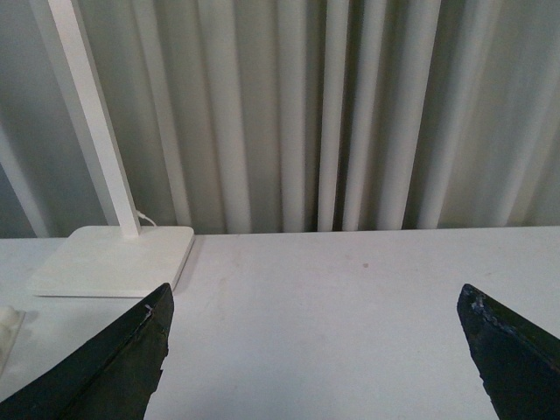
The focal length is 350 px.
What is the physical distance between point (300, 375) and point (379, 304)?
0.513 ft

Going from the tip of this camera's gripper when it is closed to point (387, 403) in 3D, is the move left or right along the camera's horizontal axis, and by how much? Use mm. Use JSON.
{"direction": "right", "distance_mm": 99}

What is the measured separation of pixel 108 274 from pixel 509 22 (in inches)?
27.36

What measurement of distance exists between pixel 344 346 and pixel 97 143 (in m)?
0.426

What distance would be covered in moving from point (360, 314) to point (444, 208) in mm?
320

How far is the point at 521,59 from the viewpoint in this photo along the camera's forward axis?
0.532 meters

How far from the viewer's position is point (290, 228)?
2.187ft

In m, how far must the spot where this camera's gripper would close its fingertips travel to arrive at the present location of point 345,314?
0.379

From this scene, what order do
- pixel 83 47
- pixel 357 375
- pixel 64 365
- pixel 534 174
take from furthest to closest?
pixel 534 174 → pixel 83 47 → pixel 357 375 → pixel 64 365

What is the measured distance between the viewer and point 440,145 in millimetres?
566

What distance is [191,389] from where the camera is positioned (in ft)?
1.192

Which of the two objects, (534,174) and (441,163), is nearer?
(441,163)

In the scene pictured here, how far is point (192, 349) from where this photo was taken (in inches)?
16.13

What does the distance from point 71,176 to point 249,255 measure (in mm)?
368

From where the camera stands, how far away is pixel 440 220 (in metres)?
0.681

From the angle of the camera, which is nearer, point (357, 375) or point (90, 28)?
point (357, 375)

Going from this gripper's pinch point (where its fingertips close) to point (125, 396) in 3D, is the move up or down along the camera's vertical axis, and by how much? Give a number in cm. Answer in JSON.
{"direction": "down", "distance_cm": 1.7}

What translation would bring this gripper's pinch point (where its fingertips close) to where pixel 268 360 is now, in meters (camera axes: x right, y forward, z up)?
(-0.022, 0.294, -0.144)

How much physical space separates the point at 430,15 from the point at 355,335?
42.6 centimetres

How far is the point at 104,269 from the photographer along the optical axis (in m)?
0.515

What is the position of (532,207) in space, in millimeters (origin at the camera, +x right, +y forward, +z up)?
(494, 676, 13)

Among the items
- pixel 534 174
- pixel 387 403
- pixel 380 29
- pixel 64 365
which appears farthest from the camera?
pixel 534 174

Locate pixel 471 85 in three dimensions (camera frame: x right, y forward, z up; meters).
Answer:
(0.282, 0.510, 0.191)

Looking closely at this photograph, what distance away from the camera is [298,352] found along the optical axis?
0.403 m

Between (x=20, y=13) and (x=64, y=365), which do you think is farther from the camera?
(x=20, y=13)

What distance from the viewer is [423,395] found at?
1.158 ft

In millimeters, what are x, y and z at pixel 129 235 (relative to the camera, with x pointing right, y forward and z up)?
(-255, 585, -36)
